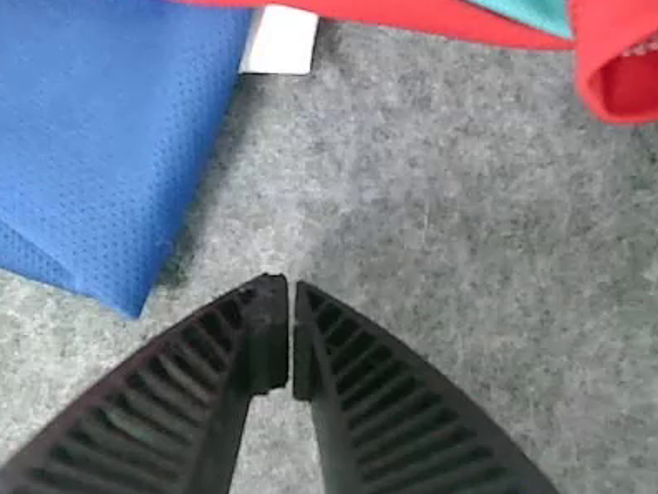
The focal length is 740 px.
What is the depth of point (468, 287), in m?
0.13
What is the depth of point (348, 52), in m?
0.14
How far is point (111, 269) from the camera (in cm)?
12.8
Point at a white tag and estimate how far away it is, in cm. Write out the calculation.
Pixel: (282, 30)
Opposite edges: (248, 36), (312, 46)
Size in pixels = sqrt((312 - 248)**2 + (46 - 36)**2) = 65 px
Actual size ~ 1.2 cm
Distance = focal length * actual size / size in pixels = 740 * 1.2 / 65 = 13.7 cm
